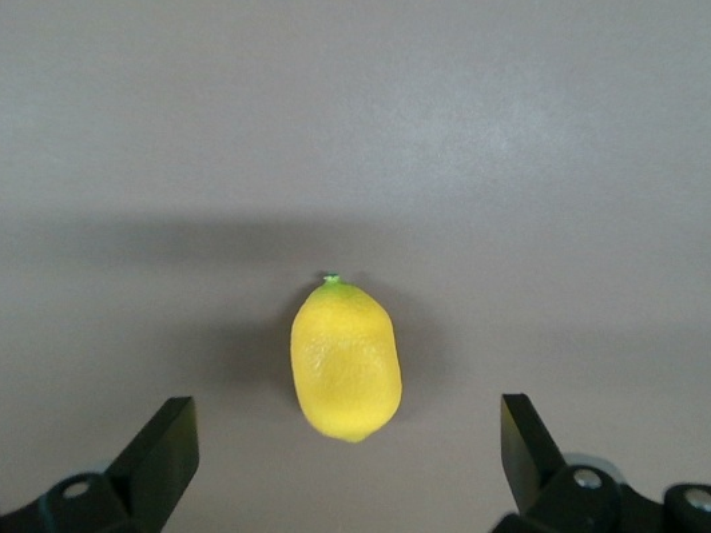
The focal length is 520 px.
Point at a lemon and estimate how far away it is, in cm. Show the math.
Position in the image: (345, 360)
Edges: (331, 274), (357, 441)
Span in the image = sqrt((357 - 331)^2 + (441 - 274)^2) = 169 px
Actual span ≈ 8.9 cm
Depth = focal length * actual span / span in the image = 520 * 8.9 / 169 = 27.4 cm
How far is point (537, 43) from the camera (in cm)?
30.5
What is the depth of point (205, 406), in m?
0.316
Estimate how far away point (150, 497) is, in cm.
11.8
